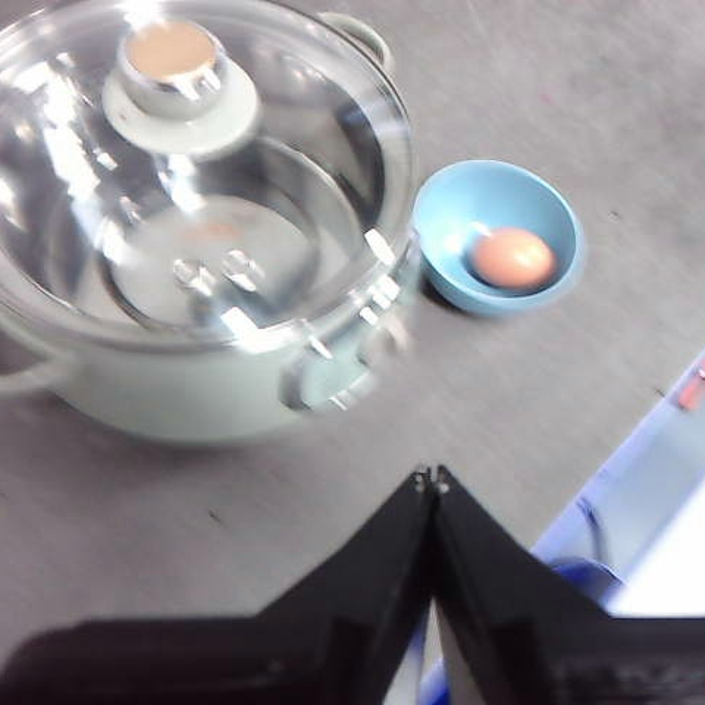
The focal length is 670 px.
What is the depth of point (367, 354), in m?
0.379
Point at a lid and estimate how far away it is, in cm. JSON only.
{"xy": [172, 163], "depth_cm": 32.8}
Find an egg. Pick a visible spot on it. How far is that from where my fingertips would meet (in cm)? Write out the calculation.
Where the fingertips would meet: at (430, 488), depth ≈ 13.3 cm
Egg: at (511, 260), depth ≈ 47.4 cm
Forward = object depth - fingertip depth = 47.4 - 13.3 = 34.1 cm
Right of the fingertips ≈ 5.8 cm
Down from the fingertips ≈ -9.3 cm
Distance = √(forward² + right² + down²) = √(34.1² + 5.8² + (-9.3)²) = 35.8 cm
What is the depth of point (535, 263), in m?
0.473
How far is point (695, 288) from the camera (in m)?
0.530
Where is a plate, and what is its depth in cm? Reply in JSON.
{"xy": [457, 221], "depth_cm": 50.0}
